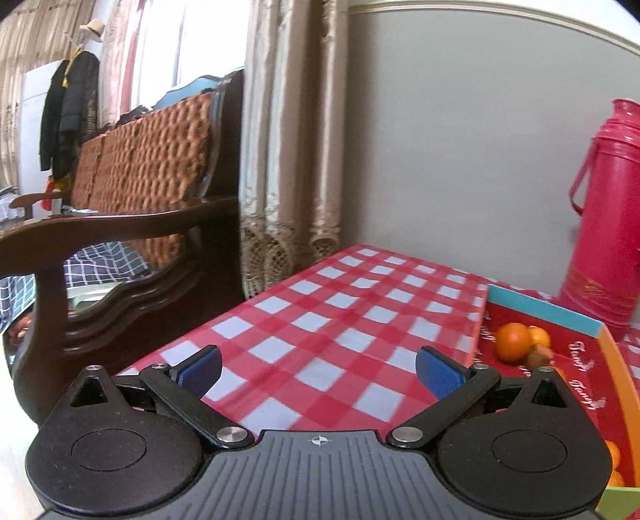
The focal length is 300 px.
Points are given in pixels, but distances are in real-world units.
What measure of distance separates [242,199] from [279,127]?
0.172 m

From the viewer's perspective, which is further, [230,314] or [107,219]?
[107,219]

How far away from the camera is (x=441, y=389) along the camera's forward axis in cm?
10.9

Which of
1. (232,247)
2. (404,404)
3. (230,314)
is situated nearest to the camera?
(404,404)

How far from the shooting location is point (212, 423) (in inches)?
2.51

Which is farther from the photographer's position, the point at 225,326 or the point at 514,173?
the point at 514,173

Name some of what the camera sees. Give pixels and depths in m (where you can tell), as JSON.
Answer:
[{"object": "dark wooden chair", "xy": [120, 248], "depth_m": 0.764}, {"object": "box", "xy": [576, 360]}, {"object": "orange", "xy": [514, 342], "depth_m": 0.242}]

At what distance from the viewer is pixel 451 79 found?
1.421ft

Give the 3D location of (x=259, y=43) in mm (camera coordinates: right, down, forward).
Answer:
(-125, -478, 464)

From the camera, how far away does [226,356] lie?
0.841ft

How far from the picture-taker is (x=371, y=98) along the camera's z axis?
532mm

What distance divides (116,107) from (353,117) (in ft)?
4.887

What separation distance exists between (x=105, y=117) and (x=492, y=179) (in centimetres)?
186.7

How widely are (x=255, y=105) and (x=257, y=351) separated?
0.471 m

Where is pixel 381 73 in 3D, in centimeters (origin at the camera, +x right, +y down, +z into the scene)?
(12.7, -41.6, 50.1)

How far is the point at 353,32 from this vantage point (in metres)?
0.495

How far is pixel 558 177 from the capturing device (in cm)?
38.1

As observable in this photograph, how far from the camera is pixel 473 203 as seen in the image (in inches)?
19.35
